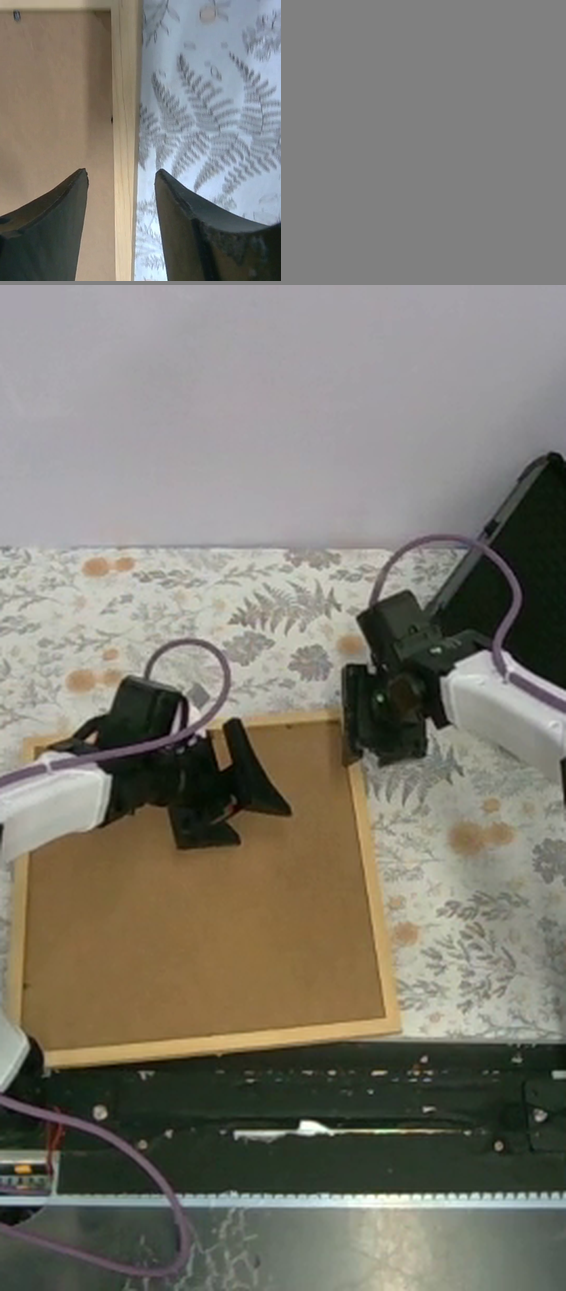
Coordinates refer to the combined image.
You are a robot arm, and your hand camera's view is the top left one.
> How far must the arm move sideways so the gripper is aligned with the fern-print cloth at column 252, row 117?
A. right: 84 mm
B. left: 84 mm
A
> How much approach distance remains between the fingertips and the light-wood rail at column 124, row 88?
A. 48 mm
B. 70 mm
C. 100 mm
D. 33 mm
A
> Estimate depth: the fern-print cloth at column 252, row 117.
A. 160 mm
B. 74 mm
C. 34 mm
A
